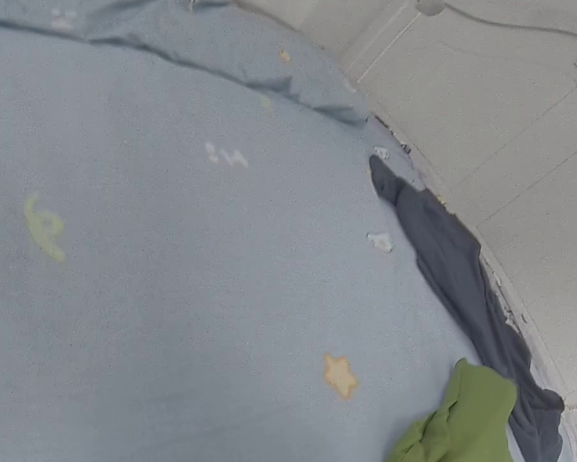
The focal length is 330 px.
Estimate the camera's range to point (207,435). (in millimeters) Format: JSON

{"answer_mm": 143}

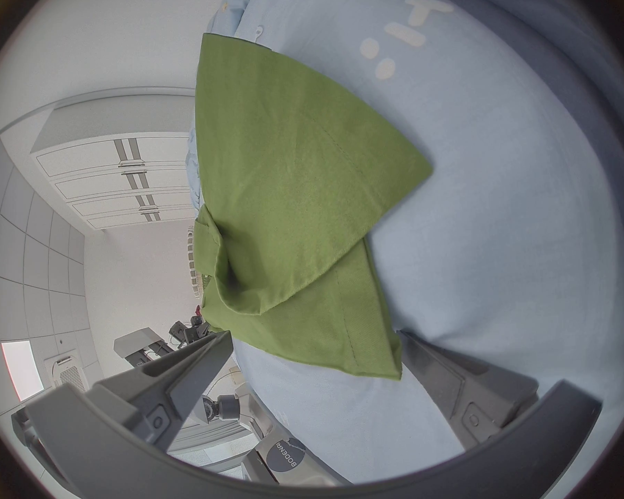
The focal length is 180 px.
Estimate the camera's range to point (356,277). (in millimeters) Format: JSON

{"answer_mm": 82}

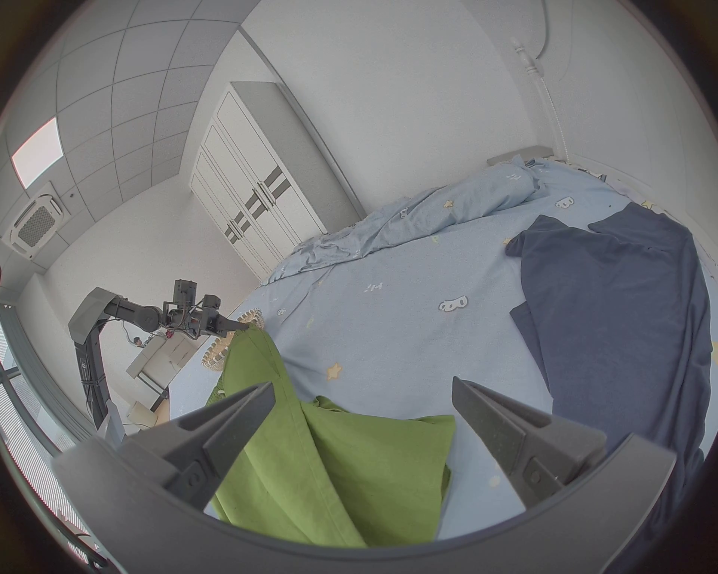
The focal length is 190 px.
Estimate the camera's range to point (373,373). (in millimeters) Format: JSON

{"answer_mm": 287}

